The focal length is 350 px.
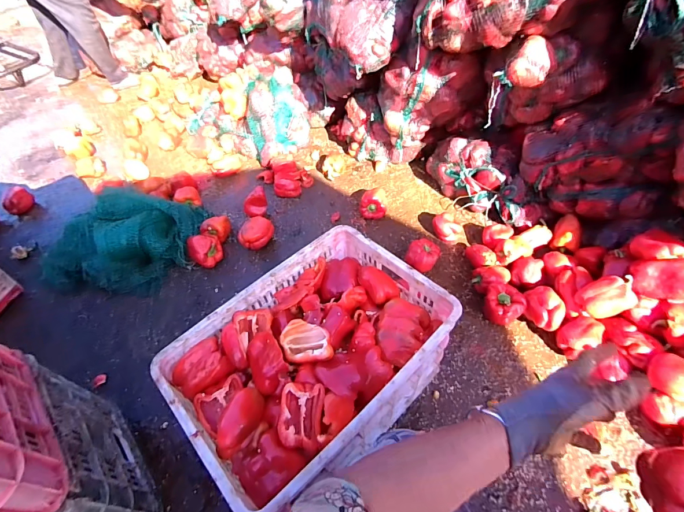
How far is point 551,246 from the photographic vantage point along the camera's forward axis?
3.549 ft

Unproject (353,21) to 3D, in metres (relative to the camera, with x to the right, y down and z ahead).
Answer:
(0.035, -0.736, 1.107)

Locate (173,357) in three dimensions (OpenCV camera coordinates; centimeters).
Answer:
(-32.7, 19.7, 68.5)

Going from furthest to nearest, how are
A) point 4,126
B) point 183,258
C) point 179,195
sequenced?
point 4,126
point 179,195
point 183,258

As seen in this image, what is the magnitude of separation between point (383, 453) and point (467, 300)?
2.500 feet

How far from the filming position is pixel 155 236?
1.103m

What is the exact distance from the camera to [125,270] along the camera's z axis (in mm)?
1127

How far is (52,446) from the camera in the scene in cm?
57.3

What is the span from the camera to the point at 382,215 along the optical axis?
1.261m

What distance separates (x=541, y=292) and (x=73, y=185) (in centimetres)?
190.3

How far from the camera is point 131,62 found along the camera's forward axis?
2.256 m

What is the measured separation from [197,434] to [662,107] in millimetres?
1171

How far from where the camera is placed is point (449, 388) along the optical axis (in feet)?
2.875

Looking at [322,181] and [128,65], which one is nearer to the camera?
[322,181]

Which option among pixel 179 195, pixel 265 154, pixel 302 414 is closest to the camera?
pixel 302 414

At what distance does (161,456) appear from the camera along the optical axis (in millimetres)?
833

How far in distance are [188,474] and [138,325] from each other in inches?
18.47

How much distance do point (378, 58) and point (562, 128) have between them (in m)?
0.570

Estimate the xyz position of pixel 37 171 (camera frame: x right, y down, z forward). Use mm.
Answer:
(-1463, -407, 1698)

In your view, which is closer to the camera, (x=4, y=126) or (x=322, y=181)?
(x=322, y=181)

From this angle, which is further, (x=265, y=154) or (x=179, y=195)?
(x=265, y=154)

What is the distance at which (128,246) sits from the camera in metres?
1.074

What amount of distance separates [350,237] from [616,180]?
0.760 metres
